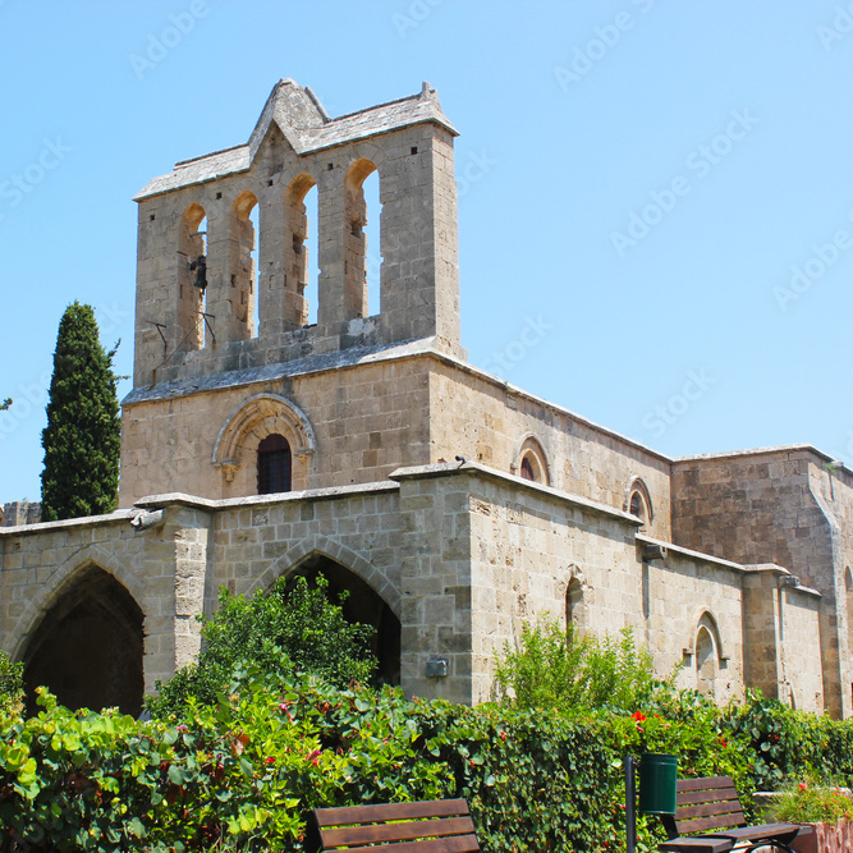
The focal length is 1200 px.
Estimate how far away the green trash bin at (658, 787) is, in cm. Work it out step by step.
Edge pixels: (658, 753), (657, 813)
Real size ≈ 36.4 cm
Size in the image = √((658 − 657)² + (813 − 753)²) = 60 px
Distance = focal length × real size / size in the image = 1200 × 36.4 / 60 = 728.0 cm
